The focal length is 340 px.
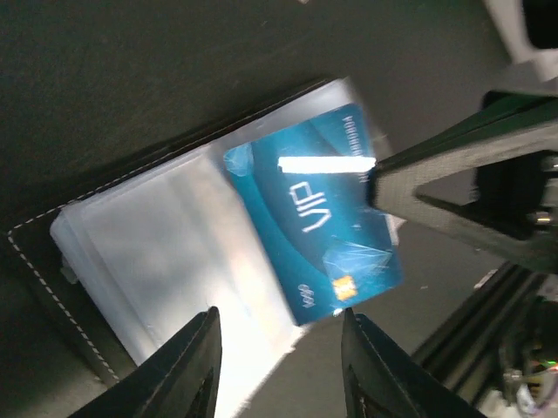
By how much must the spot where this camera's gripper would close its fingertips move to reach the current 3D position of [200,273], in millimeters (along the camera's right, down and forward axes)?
(-29, -11, 26)

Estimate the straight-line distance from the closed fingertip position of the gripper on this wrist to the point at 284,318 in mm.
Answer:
54

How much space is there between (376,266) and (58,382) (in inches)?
4.73

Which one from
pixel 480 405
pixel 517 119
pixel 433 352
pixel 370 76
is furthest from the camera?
pixel 480 405

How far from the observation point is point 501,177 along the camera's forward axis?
14.4 cm

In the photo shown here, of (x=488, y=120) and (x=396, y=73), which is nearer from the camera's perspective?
(x=488, y=120)

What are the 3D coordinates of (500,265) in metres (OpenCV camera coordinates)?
(0.217, 0.052, 0.333)

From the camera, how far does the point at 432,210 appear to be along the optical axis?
13.1 centimetres

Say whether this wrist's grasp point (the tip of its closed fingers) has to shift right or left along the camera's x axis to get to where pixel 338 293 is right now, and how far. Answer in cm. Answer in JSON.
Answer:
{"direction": "right", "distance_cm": 2.5}

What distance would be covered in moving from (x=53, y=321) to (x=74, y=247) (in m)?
0.027

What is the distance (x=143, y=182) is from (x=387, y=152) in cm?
15.5

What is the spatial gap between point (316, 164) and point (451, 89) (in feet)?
0.671

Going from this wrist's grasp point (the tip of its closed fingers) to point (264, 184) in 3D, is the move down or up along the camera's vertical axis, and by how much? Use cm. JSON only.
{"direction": "up", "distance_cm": 4.3}

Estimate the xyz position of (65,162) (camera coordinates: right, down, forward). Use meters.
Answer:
(-0.067, -0.016, 0.106)

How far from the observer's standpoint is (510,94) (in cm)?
15.3

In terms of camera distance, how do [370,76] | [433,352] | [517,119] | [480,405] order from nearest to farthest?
1. [517,119]
2. [370,76]
3. [433,352]
4. [480,405]

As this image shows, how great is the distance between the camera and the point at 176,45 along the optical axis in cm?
12.9

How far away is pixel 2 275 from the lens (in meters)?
0.096

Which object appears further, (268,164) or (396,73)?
(396,73)

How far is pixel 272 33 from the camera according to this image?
158mm

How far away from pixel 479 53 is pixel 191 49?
0.937ft

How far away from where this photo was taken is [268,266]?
14.3 cm

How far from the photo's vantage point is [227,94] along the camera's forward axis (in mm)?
143

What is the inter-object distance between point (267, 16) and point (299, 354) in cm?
16.1

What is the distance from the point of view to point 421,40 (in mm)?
242

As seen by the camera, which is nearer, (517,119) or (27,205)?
(27,205)

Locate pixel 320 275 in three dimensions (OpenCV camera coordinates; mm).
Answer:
(17, 26, 142)
